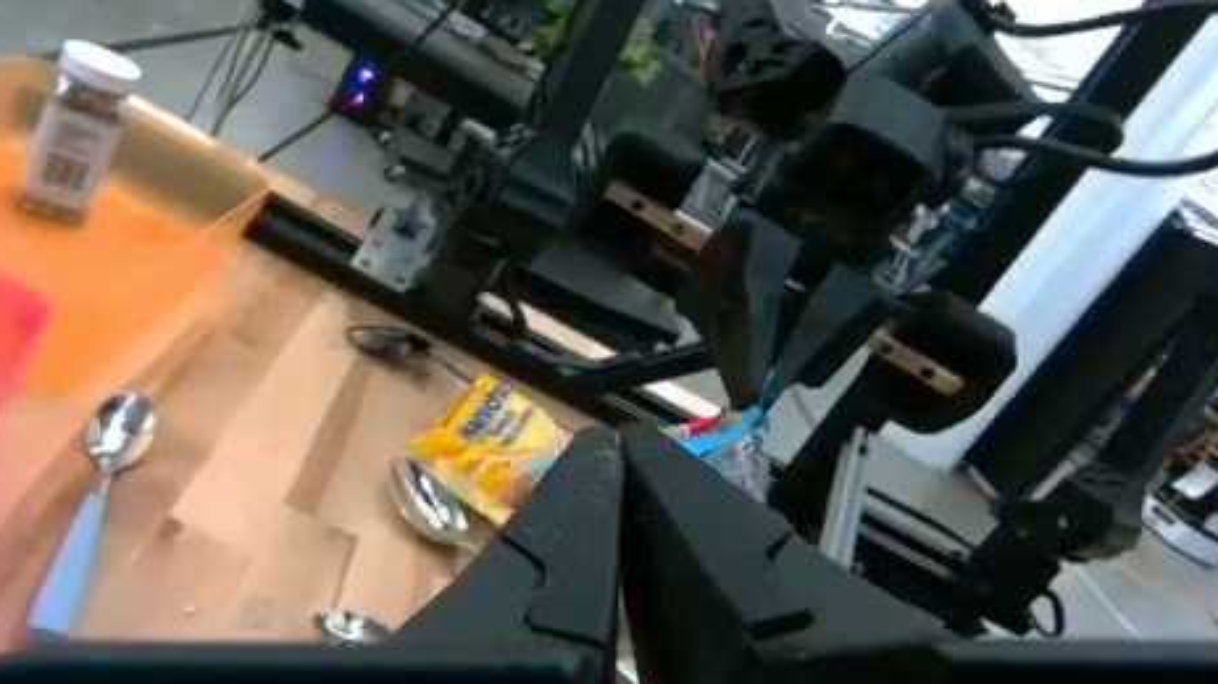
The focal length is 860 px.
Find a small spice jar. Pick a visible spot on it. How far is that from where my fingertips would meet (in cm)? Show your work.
Where the fingertips would meet: pixel (617, 459), depth ~ 11.0 cm
Small spice jar: pixel (77, 130), depth ~ 53.0 cm
Ahead = object depth - fingertip depth = 53.0 - 11.0 = 42.0 cm
Right of the fingertips ~ -29.9 cm
Down from the fingertips ~ -13.2 cm
Straight-line distance = sqrt(ahead**2 + right**2 + down**2) = sqrt(42.0**2 + (-29.9)**2 + (-13.2)**2) = 53.2 cm
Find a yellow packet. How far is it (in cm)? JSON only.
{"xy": [493, 443], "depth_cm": 53.4}
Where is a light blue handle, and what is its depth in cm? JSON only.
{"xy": [61, 595], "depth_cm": 31.3}
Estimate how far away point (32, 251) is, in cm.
51.4
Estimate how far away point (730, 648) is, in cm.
6.2
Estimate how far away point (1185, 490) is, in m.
4.56
